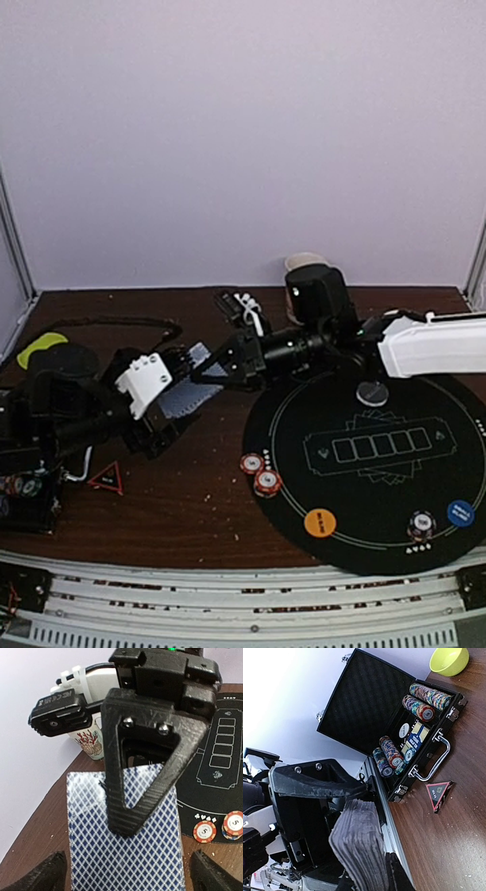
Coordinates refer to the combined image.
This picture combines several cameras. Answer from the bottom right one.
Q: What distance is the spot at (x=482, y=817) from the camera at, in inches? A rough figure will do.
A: I'd estimate 8in.
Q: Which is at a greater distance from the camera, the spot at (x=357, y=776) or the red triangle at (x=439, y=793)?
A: The spot at (x=357, y=776) sits farther back.
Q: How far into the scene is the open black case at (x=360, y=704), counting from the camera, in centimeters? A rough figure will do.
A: Around 51cm.
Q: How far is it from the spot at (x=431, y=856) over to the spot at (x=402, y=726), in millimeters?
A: Approximately 367mm.
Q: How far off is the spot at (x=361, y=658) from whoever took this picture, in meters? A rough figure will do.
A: It's about 0.44m away.
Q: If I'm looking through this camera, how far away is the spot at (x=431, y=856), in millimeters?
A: Roughly 276mm from the viewpoint.
